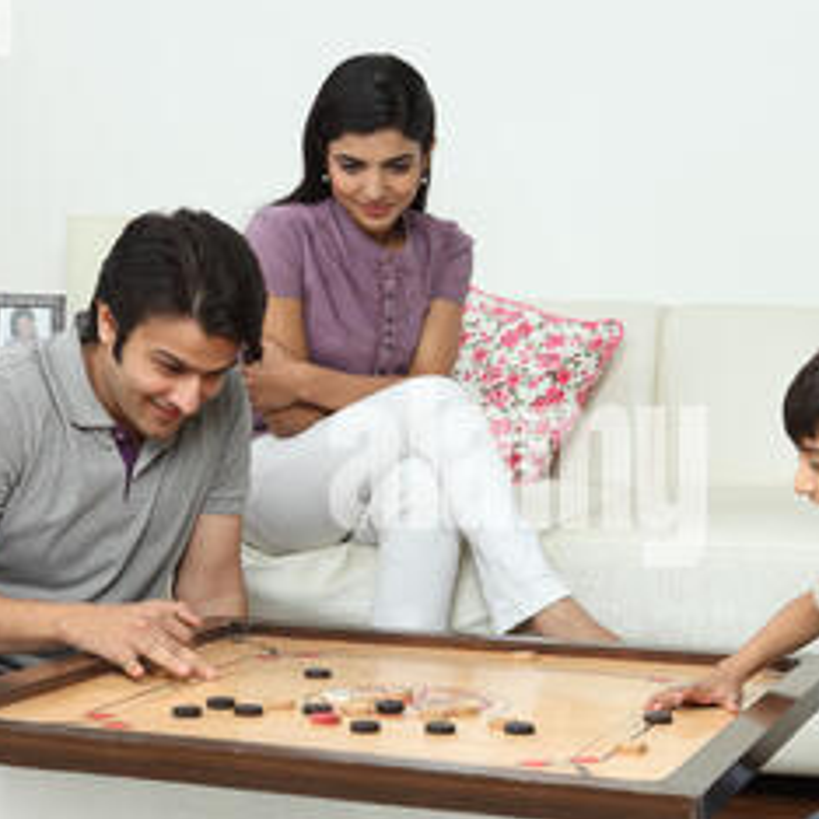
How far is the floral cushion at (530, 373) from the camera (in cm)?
314.8
